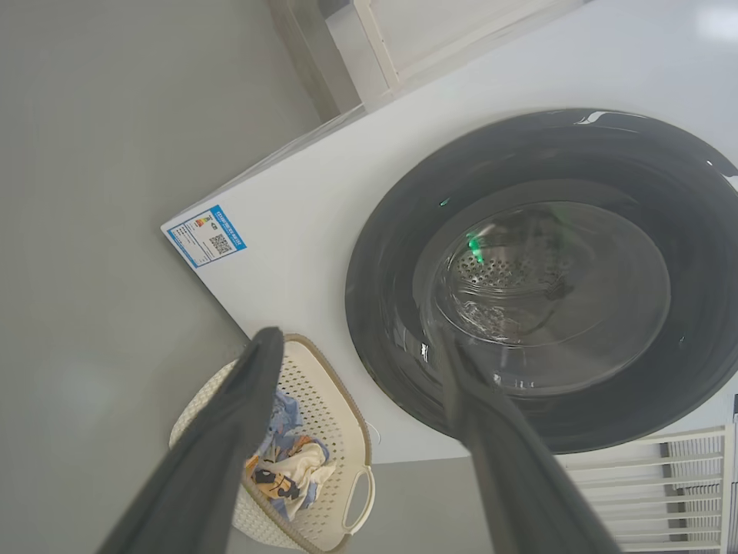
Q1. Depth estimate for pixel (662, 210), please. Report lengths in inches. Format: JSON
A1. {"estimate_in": 15.0}

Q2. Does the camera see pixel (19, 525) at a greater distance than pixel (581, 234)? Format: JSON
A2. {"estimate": false}

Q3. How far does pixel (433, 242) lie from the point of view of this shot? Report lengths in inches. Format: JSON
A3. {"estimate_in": 17.5}

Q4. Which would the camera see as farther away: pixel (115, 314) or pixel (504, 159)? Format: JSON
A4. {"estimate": "pixel (115, 314)"}

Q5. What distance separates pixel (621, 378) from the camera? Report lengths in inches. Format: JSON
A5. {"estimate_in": 19.7}

